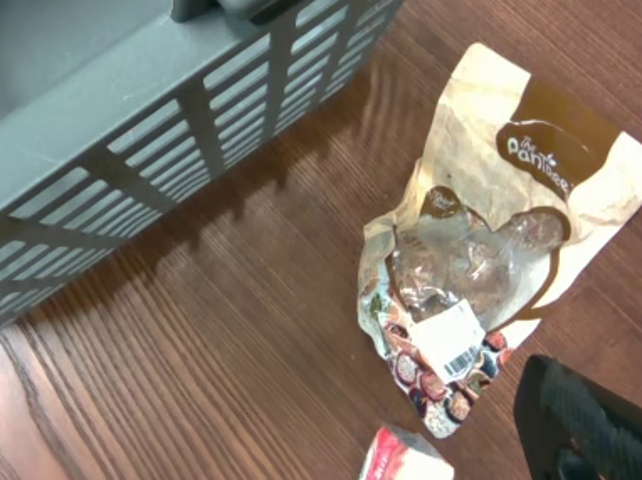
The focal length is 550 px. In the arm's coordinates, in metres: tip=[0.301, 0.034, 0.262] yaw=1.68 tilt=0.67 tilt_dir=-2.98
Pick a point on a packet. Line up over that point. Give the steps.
Packet: pixel (533, 182)
Where the gripper would land: (258, 332)
Error right in the image ≈ 0.168 m
Error up in the image ≈ 0.092 m
Image right, in the arm's axes = (cos(yaw), sin(yaw)) = (cos(1.68), sin(1.68)) = (-0.109, 0.994)
Image up, in the arm's axes = (-sin(yaw), cos(yaw)) = (-0.994, -0.109)
Move = error right × image right + error up × image up = 0.168 × (-0.109, 0.994) + 0.092 × (-0.994, -0.109) = (-0.110, 0.157) m
Target = tip + move = (0.301, 0.034) + (-0.110, 0.157) = (0.191, 0.191) m
Distance to move = √((-0.110)² + 0.157²) = 0.192 m
Lined up before the move (within 0.02 m)? 0.192 ≥ 0.02, so no
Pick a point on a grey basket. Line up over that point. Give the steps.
Grey basket: pixel (66, 49)
Where the gripper would land: (258, 332)
Error right in the image ≈ -0.134 m
Error up in the image ≈ 0.190 m
Image right, in the arm's axes = (cos(yaw), sin(yaw)) = (cos(1.68), sin(1.68)) = (-0.109, 0.994)
Image up, in the arm's axes = (-sin(yaw), cos(yaw)) = (-0.994, -0.109)
Move = error right × image right + error up × image up = -0.134 × (-0.109, 0.994) + 0.190 × (-0.994, -0.109) = (-0.174, -0.154) m
Target = tip + move = (0.301, 0.034) + (-0.174, -0.154) = (0.127, -0.120) m
Distance to move = √((-0.174)² + (-0.154)²) = 0.232 m
Lined up before the move (within 0.02 m)? 0.232 ≥ 0.02, so no
